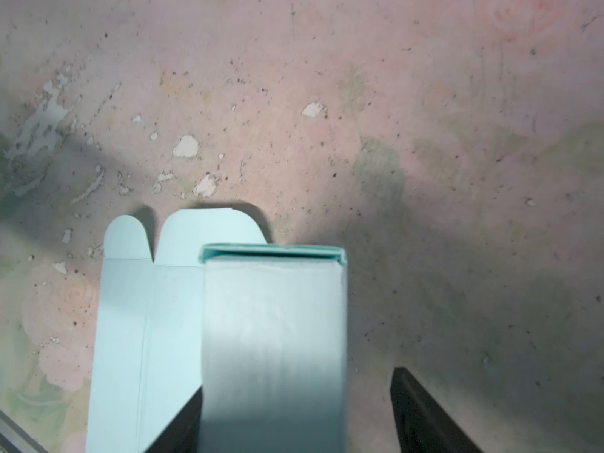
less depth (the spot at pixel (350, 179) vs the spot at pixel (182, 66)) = spot at pixel (350, 179)
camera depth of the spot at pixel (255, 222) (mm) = 183
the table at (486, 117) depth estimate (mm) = 160
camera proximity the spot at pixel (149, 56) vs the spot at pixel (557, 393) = spot at pixel (557, 393)
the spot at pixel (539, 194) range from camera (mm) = 148
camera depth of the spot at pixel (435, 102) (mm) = 167
